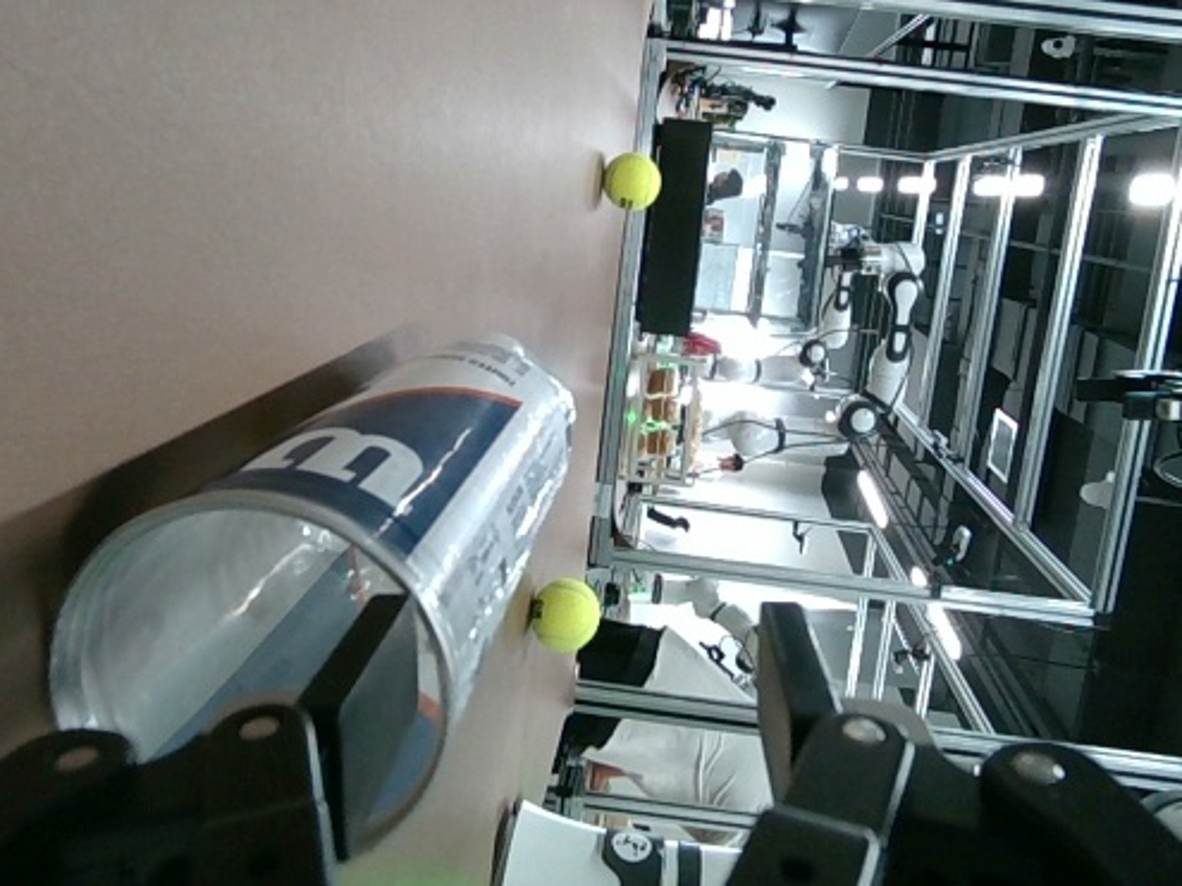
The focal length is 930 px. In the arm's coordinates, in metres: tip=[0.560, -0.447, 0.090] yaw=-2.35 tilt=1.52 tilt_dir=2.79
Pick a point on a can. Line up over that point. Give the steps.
Can: pixel (325, 567)
Spot straight below the gripper: (47, 606)
Gap right in the picture ≈ 0.017 m
Gap up in the picture ≈ -0.087 m (measured in the arm's xy plane; from this camera angle, the point appears above the landing spot)
Picture right, in the arm's axes = (cos(yaw), sin(yaw)) = (cos(-2.35), sin(-2.35)) = (-0.703, -0.711)
Picture up, in the arm's axes = (-sin(yaw), cos(yaw)) = (0.711, -0.703)
Move = gap right * picture right + gap up * picture up = 0.017 * (-0.703, -0.711) + (-0.087) * (0.711, -0.703) = (-0.074, 0.049) m
Goal = tip + move = (0.560, -0.447) + (-0.074, 0.049) = (0.486, -0.398) m
Distance to move = sqrt((-0.074)^2 + 0.049^2) = 0.089 m
Lined up already (within 0.02 m)? 0.089 >= 0.02, so no
